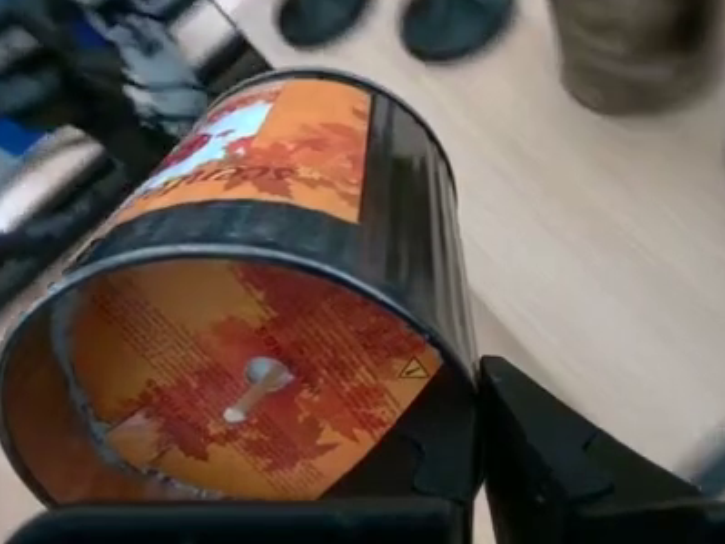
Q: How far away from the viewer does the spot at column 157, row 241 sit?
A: 8.2 cm.
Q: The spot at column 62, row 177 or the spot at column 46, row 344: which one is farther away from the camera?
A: The spot at column 62, row 177.
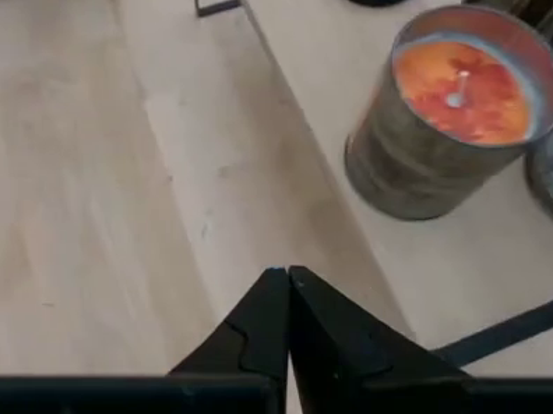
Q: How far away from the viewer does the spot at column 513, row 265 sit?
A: 26.6 cm.
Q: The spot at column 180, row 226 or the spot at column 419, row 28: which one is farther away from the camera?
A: The spot at column 180, row 226.
